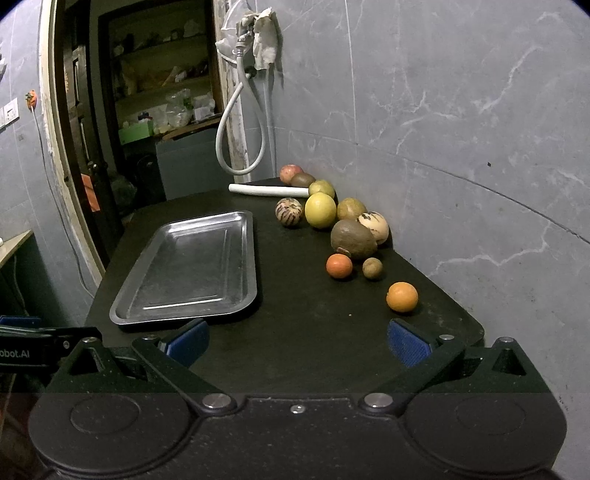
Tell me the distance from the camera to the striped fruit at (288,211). 47.2 cm.
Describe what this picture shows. A gripper with blue pads faces a dark tabletop holding an empty metal tray, a white tube and a group of round fruit-like objects, beside a grey marbled wall with a hanging white hose and a doorway to shelves behind.
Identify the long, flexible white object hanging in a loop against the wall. A hose
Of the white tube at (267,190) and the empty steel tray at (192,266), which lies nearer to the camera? The empty steel tray.
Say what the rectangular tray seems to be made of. Shiny metal
